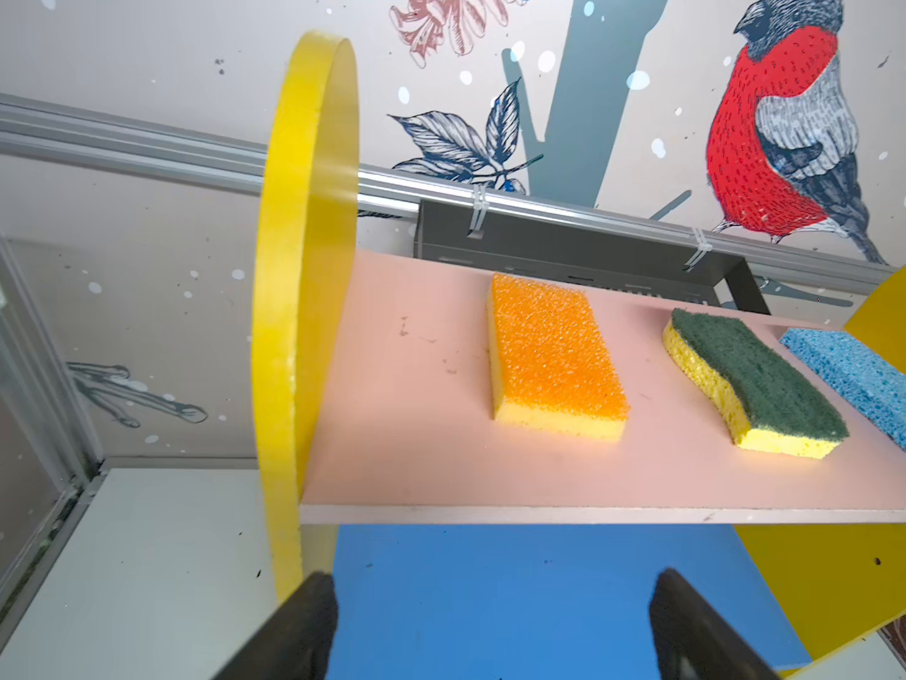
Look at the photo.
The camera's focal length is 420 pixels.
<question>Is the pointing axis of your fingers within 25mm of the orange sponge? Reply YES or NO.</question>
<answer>NO</answer>
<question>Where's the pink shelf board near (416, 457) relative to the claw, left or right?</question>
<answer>left</answer>
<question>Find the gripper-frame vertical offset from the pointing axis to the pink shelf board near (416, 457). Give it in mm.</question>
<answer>down by 36mm</answer>
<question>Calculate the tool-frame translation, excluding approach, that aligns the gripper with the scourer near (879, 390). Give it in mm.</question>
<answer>right by 294mm, down by 78mm</answer>
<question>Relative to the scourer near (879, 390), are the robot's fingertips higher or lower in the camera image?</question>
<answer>lower</answer>
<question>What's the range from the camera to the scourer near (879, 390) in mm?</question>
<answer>312mm</answer>
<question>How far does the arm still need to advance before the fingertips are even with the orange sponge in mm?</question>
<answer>123mm</answer>
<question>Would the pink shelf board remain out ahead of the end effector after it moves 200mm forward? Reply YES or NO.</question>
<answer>NO</answer>
